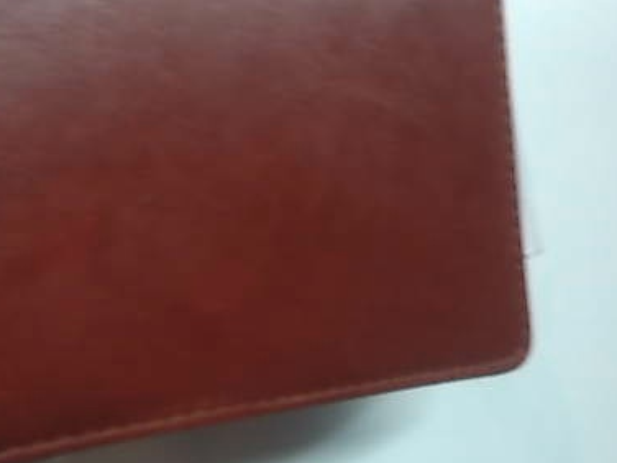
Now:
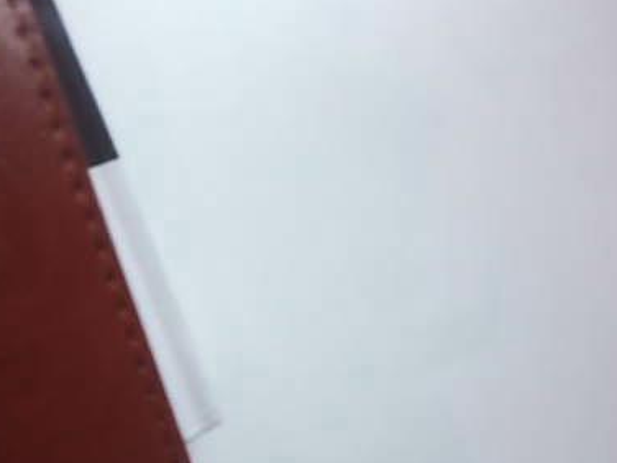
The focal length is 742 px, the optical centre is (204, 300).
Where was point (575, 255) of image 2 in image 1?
out of view
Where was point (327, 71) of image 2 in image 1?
[590, 42]
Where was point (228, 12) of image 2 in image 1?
out of view
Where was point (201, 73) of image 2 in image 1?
[515, 33]
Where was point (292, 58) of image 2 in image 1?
[570, 30]
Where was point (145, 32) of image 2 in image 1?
hidden
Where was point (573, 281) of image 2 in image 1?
out of view
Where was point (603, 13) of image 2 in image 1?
out of view
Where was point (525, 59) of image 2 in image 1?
out of view
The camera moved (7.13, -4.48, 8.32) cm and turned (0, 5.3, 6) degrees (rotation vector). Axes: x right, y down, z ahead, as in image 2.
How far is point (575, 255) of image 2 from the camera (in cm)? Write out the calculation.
Same point in image 1: out of view, so can't triangulate
Estimated depth ≈ 26.6 cm
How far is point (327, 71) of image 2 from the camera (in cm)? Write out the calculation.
Same point in image 1: (590, 42)
Lens distortion: small
Without the rotation = (590, 42) rotated by (0, -5.3, -6) degrees = (479, 19)
Shift in x = 479 − 327 = 152 px
Pixels from centre = 479 − 204 = 275 px
Depth = (focal length × move right − pixels from centre × move ahead) ÷ shift = (742 × 7.13 − 275 × 8.32) ÷ 152 = (5290.46 − 2288) ÷ 152 = 3002.46 ÷ 152 = 19.8 cm
